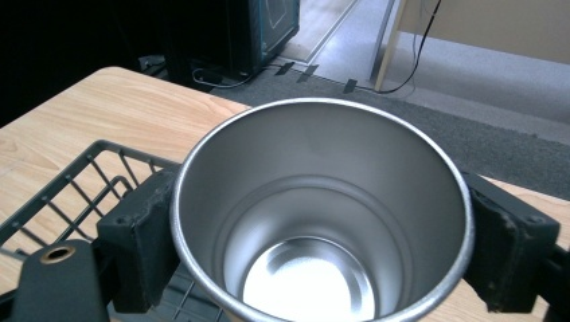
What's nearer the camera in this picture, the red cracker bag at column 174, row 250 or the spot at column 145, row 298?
I can't tell, because I don't see any red cracker bag.
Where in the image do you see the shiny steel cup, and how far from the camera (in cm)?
column 321, row 215, 12.1cm
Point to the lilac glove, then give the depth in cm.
I can't see the lilac glove here.
